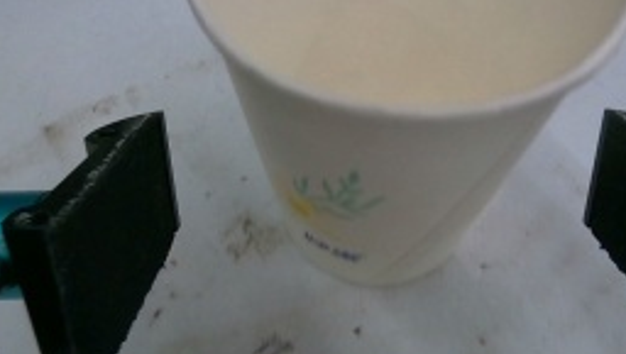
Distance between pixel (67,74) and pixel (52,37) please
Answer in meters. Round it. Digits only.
0.02
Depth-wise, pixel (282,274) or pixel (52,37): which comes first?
pixel (282,274)
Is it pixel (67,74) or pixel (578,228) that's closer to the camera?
pixel (578,228)
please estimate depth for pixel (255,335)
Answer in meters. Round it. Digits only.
0.13
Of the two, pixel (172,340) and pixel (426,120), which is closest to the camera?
pixel (426,120)
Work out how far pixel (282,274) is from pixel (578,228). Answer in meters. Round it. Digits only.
0.08
